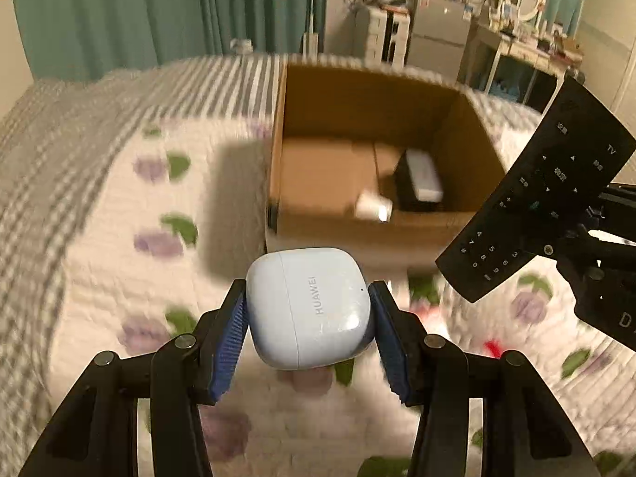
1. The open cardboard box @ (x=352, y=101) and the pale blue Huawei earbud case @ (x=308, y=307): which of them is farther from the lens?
the open cardboard box
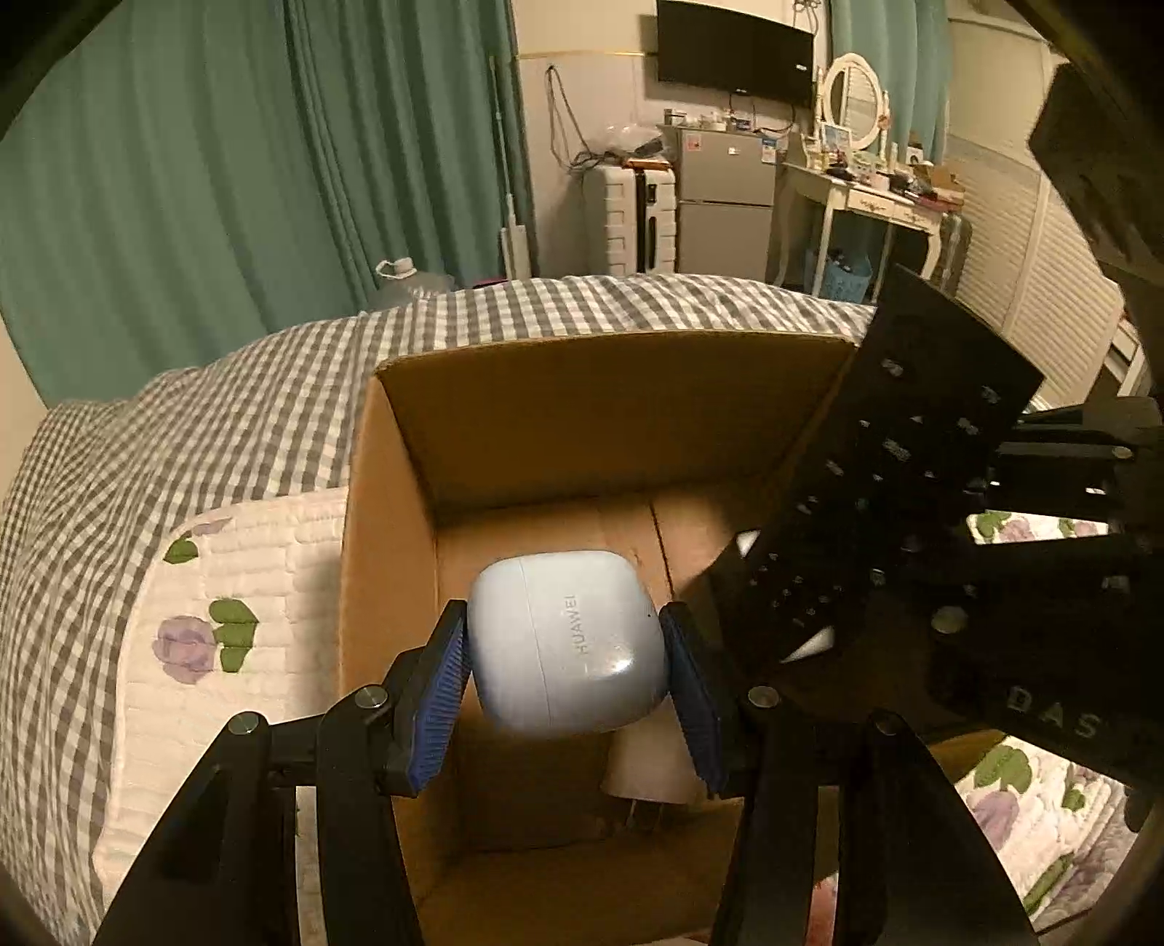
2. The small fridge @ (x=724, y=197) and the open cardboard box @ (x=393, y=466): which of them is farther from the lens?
the small fridge
